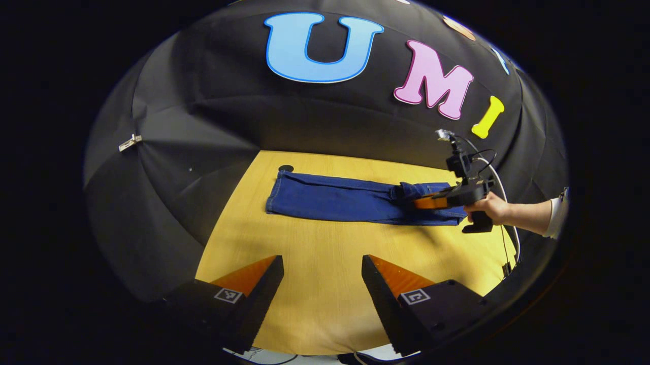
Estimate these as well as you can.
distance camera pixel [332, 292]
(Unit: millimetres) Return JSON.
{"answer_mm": 245}

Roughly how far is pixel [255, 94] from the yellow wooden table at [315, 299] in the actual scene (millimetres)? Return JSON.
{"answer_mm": 614}

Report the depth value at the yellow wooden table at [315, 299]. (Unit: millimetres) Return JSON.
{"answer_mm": 230}

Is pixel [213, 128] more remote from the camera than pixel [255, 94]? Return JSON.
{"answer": true}

